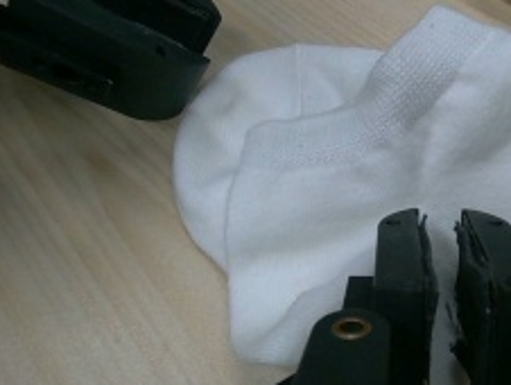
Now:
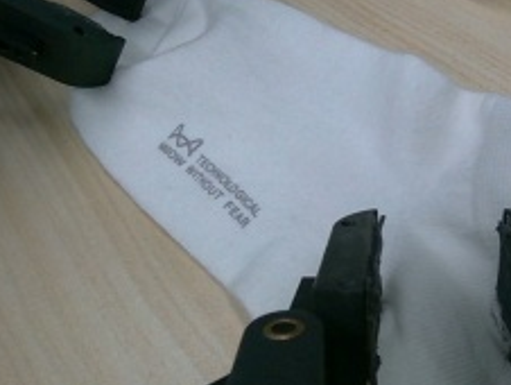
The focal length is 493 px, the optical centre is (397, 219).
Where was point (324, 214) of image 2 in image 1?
hidden
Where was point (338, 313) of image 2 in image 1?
on the gripper
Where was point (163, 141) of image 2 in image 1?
moved
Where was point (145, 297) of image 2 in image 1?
out of view
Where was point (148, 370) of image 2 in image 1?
out of view
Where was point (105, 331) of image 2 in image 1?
out of view
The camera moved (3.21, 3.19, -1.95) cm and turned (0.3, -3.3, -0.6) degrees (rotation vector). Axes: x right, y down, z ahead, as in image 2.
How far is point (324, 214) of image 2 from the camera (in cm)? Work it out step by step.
Match in image 1: hidden, so can't triangulate
Depth ≈ 11.8 cm
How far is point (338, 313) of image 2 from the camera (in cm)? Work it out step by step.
Match in image 1: it moves with the camera, so can't triangulate
Depth ≈ 6.8 cm
